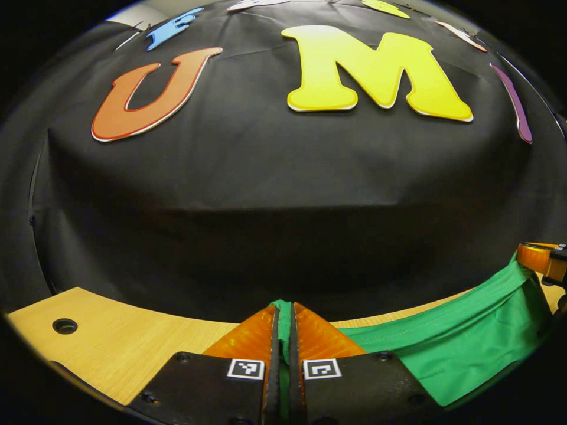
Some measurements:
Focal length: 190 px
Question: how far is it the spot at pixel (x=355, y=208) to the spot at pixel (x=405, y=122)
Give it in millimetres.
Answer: 205 millimetres

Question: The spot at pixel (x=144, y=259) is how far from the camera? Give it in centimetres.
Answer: 25.3 centimetres

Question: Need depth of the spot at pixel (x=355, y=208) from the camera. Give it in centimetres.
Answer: 24.4 centimetres

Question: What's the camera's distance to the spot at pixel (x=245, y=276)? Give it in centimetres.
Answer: 25.8 centimetres

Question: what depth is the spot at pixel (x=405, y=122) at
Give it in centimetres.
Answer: 24.3 centimetres

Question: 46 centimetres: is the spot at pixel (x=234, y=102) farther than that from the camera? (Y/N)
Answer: N

